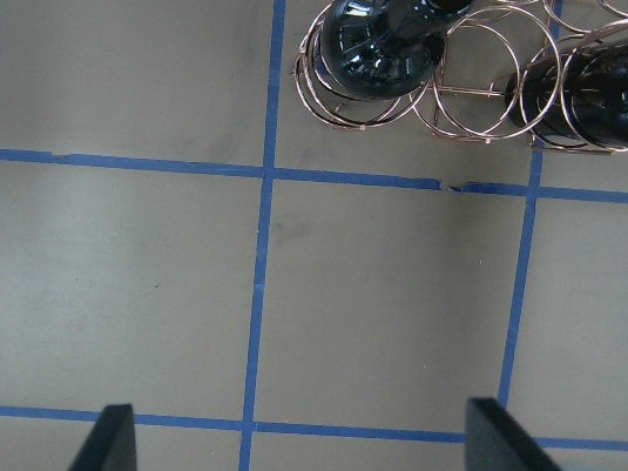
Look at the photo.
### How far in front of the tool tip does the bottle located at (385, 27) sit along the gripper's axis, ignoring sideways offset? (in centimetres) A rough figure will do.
About 12 centimetres.

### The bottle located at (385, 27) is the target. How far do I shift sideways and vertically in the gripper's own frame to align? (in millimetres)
52 millimetres to the right, then 141 millimetres up.

